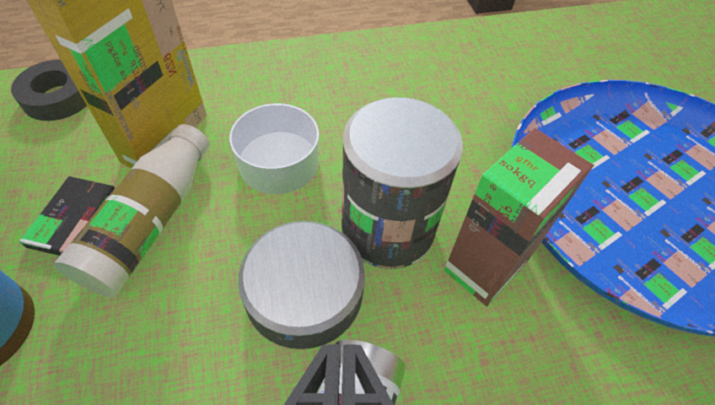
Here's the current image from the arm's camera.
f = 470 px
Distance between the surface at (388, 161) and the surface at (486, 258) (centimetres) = 9.5
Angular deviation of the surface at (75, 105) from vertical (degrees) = 0
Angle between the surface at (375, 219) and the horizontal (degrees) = 90
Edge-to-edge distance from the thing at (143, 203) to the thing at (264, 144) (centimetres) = 2.1
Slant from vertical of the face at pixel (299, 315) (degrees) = 90
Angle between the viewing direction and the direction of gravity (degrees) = 35
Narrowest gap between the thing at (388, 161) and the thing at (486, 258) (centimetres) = 1.7
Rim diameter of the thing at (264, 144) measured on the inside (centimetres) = 6.9
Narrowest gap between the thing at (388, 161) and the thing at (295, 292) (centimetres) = 0.4
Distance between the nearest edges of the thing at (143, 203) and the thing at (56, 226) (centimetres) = 1.4
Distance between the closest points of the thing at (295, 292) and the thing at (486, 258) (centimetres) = 6.3
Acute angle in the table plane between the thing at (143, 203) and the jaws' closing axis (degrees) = 71
